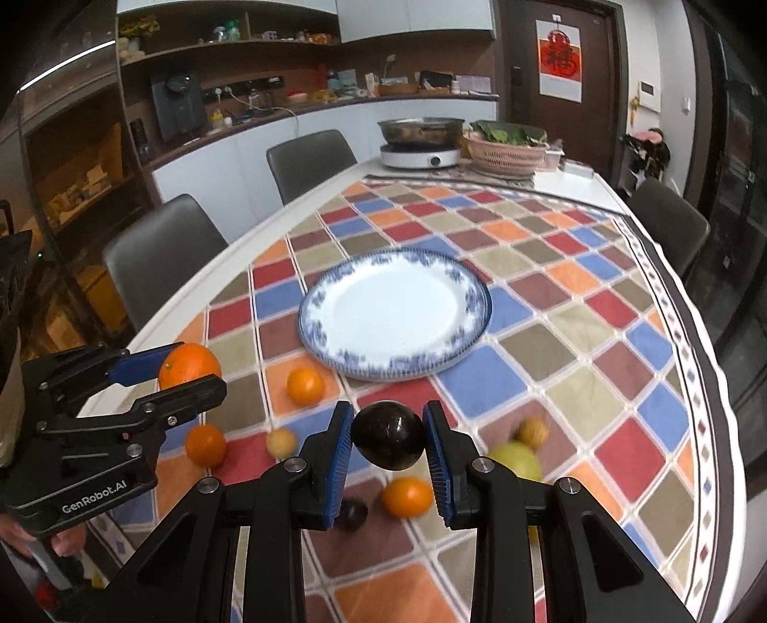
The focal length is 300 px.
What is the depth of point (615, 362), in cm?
25.1
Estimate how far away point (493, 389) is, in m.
0.25
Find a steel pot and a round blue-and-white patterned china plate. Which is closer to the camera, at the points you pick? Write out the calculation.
Steel pot: pixel (427, 131), depth ≈ 64.8 cm
Round blue-and-white patterned china plate: pixel (389, 314), depth ≈ 33.1 cm
Depths: 33.1 < 64.8
Closer: round blue-and-white patterned china plate
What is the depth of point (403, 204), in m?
0.57
